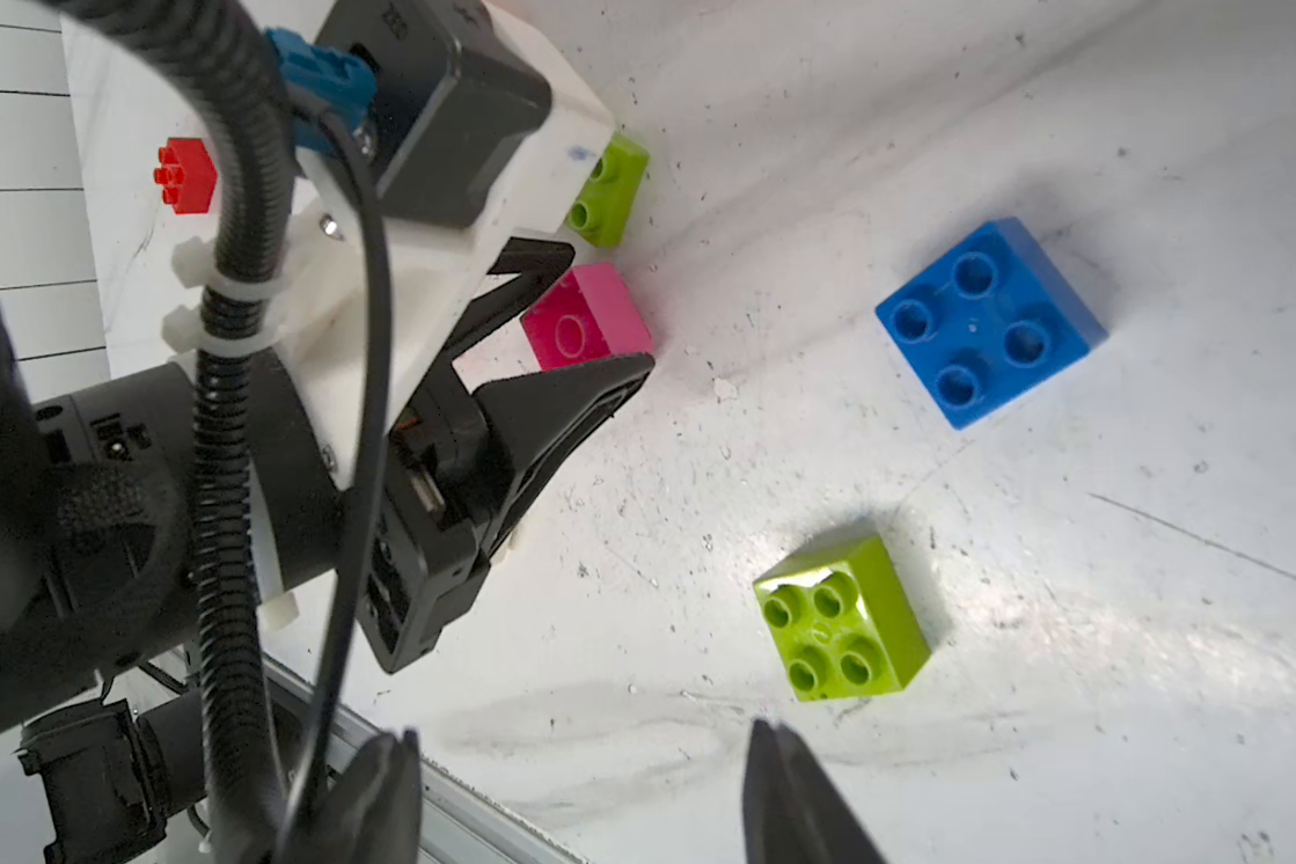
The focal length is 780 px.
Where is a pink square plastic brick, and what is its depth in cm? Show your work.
Location: (584, 321)
Edge pixels: (522, 325), (634, 306)
Size in the image = √((634 - 522)² + (325 - 306)²) = 114 px
Physical size ≈ 3.8 cm
Depth = focal length × physical size / size in the image = 780 × 3.8 / 114 = 26.0 cm
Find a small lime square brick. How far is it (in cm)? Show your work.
Location: (832, 597)
Edge pixels: (778, 650), (906, 598)
Size in the image = √((906 - 778)² + (650 - 598)²) = 138 px
Physical size ≈ 3.6 cm
Depth = focal length × physical size / size in the image = 780 × 3.6 / 138 = 20.3 cm
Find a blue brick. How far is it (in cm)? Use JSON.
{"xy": [986, 321], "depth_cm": 16.6}
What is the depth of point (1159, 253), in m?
0.159
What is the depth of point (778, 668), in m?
0.235
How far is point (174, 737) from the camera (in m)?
0.477
